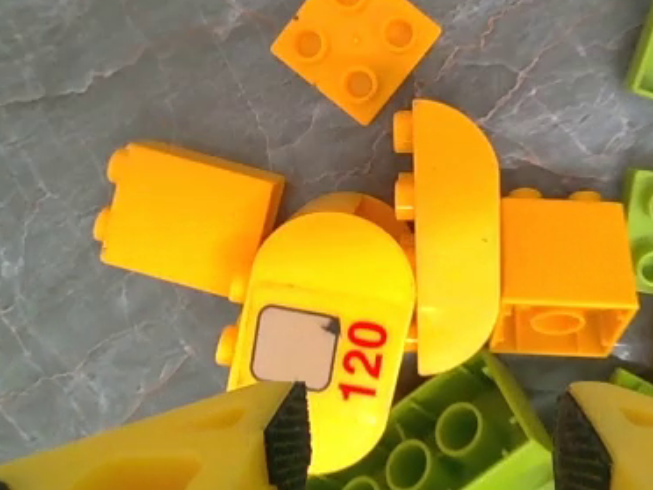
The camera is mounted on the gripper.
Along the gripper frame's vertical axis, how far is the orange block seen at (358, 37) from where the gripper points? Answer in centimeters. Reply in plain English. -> Move 2.4 cm up.
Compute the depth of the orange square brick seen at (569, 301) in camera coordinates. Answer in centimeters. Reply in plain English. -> Around 15.7 cm.
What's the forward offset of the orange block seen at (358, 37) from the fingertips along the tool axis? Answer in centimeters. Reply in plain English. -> It's 9.9 cm.
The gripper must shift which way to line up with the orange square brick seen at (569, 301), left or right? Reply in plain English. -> I'm going with right.
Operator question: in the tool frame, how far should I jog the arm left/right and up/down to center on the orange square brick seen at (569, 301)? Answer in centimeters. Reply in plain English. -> It's 3.1 cm right and 2.6 cm down in the gripper's frame.
